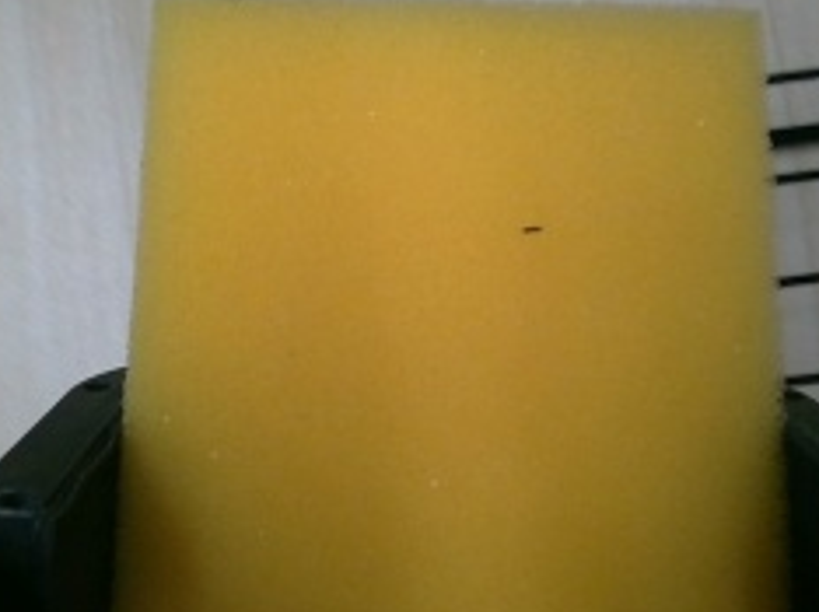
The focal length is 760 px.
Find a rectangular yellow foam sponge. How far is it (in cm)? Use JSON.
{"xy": [449, 568], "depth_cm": 7.4}
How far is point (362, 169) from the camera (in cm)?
7.9
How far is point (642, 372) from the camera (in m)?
0.077
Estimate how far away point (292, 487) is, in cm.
7.5
